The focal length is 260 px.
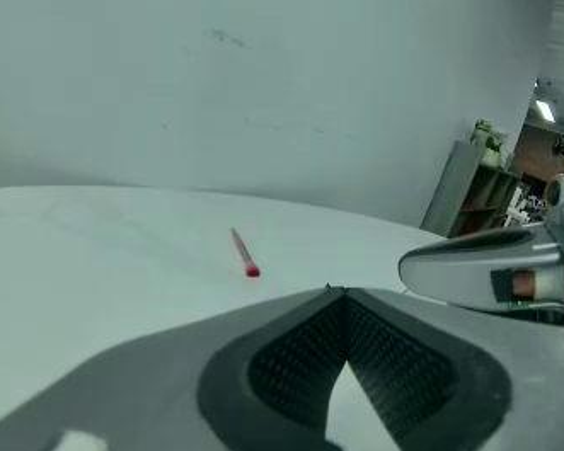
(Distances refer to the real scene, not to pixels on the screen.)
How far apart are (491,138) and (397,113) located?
58.4cm

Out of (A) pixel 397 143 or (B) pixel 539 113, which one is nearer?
(A) pixel 397 143

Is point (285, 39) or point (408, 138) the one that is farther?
point (408, 138)

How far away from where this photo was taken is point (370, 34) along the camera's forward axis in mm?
492

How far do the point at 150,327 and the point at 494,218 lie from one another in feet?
5.636

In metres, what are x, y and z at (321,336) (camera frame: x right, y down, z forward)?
(0.014, 0.043, 0.098)

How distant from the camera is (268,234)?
0.478 meters

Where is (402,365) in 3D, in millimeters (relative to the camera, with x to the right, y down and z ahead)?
(37, 49, 79)

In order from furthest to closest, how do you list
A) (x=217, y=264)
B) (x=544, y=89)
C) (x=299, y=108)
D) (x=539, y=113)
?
(x=539, y=113), (x=544, y=89), (x=299, y=108), (x=217, y=264)

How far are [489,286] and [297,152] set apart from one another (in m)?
0.535

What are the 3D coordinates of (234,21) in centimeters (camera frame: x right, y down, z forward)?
(-10.9, -36.8, 38.8)

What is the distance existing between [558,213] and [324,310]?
0.514 feet

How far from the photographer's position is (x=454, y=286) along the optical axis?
0.451 feet

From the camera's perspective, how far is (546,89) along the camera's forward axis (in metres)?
2.160

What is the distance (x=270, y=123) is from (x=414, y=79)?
0.483 metres

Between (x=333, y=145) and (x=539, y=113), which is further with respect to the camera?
(x=539, y=113)

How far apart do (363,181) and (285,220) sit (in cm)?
34.1

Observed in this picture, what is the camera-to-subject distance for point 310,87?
0.521 meters

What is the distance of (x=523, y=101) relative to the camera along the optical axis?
102.7cm

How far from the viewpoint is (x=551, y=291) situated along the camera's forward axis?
0.314ft

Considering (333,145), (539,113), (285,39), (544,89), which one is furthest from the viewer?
(539,113)

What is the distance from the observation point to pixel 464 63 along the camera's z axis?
0.664m

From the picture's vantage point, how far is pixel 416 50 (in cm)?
56.3
